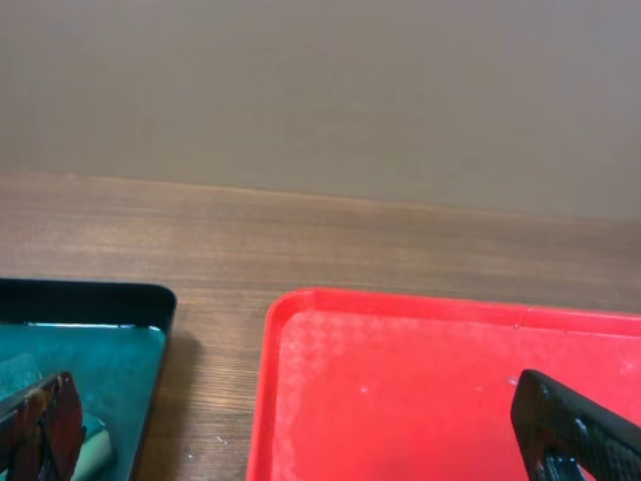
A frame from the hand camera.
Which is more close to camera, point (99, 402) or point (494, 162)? point (99, 402)
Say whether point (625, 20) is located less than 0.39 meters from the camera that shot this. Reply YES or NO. NO.
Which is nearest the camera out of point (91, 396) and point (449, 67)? point (91, 396)
